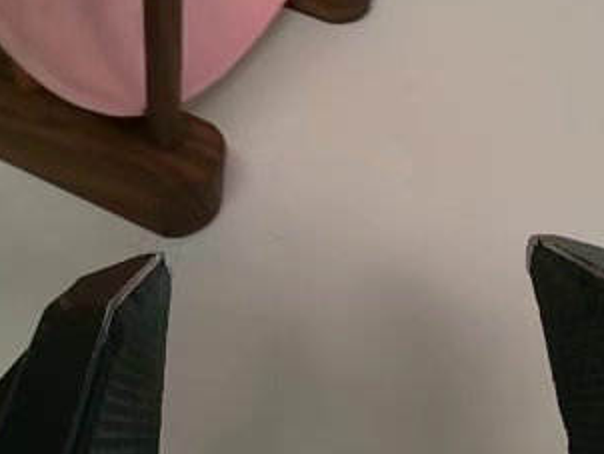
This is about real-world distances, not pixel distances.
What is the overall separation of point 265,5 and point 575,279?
152 millimetres

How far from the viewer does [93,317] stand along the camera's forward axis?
7.5 centimetres

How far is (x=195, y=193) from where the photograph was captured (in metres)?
0.178

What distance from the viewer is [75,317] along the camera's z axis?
7.5 cm

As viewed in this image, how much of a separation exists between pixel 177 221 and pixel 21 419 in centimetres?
11.8

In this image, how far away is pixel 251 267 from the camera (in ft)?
0.591

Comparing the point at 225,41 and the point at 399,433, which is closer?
the point at 399,433

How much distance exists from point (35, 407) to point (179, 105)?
11.5cm

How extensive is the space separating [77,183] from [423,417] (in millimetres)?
98

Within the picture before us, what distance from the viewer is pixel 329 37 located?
0.238 meters

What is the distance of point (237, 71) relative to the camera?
0.735ft

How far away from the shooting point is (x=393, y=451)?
0.142 meters

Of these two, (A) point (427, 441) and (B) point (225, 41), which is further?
(B) point (225, 41)

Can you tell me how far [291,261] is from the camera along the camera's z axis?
181 mm

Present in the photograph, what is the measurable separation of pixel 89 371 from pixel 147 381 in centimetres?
1.5

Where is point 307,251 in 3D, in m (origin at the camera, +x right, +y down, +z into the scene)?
(0.001, 0.006, 0.184)

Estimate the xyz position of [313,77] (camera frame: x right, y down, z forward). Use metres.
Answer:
(0.003, -0.043, 0.225)

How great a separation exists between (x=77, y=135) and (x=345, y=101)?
7.5 centimetres

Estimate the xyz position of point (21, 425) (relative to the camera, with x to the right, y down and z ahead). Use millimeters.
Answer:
(-23, 17, 65)

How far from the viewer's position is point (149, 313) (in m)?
0.086
